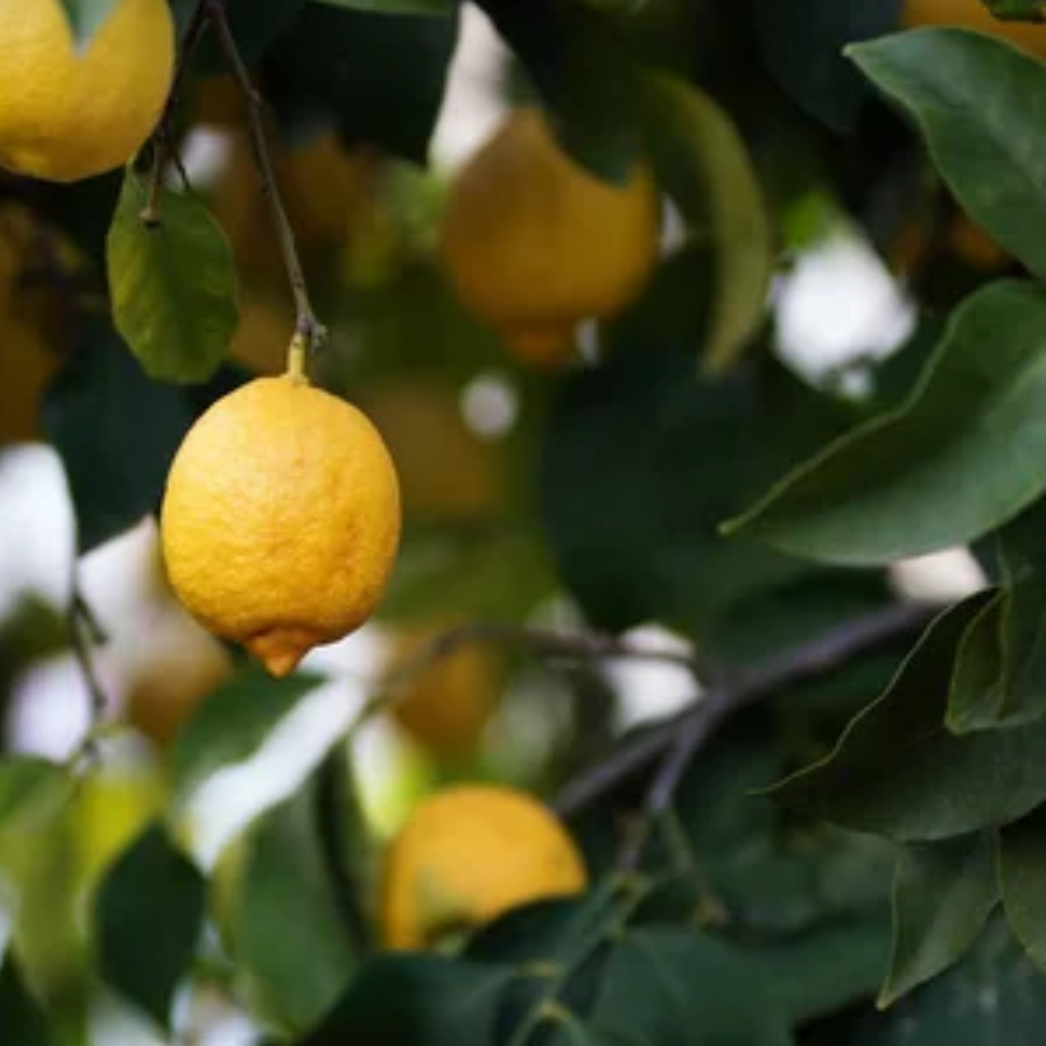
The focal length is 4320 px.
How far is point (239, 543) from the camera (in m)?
1.075
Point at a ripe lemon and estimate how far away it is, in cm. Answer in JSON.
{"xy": [281, 519], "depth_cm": 106.9}
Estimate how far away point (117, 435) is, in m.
1.325
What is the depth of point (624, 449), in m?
1.547
